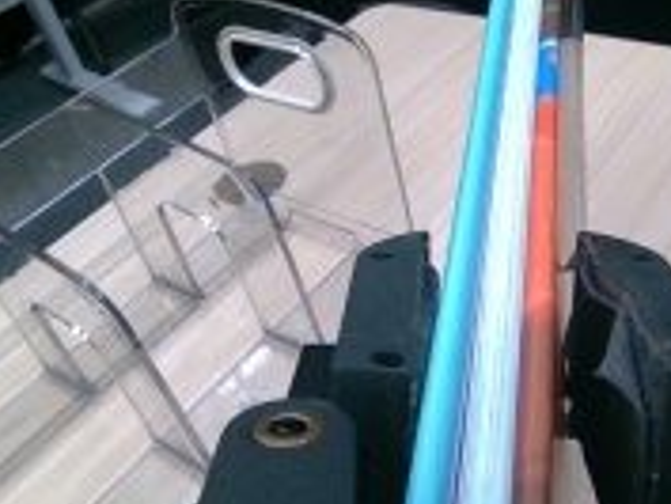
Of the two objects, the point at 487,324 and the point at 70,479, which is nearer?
the point at 487,324

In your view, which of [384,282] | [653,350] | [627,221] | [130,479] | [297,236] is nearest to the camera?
[653,350]

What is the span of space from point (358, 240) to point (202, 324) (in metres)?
0.101

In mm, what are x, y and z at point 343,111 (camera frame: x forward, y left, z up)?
(416, -5, 70)

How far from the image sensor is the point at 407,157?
54.4 cm

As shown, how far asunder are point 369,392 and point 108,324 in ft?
0.944

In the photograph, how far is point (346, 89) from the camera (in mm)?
403

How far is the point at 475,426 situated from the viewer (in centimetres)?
7.4

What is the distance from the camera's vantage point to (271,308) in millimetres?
432

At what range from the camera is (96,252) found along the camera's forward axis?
54.9 cm

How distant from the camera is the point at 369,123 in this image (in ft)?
1.340

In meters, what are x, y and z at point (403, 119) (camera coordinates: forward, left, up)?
(0.579, -0.049, 0.093)

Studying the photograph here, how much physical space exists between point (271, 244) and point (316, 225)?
0.397 ft

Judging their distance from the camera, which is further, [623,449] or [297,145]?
[297,145]

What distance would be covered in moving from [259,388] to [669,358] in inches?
14.28

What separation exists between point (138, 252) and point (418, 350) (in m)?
0.472

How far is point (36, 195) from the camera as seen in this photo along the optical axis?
1.428 ft

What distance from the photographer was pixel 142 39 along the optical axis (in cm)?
234.3

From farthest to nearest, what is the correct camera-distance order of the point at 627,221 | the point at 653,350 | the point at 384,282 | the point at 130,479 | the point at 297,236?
1. the point at 297,236
2. the point at 627,221
3. the point at 130,479
4. the point at 384,282
5. the point at 653,350

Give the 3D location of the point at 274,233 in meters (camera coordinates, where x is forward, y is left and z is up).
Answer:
(0.377, 0.026, 0.008)

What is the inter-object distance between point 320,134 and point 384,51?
0.797ft

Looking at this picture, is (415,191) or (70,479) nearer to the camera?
(70,479)

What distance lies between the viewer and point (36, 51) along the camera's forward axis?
8.142 ft
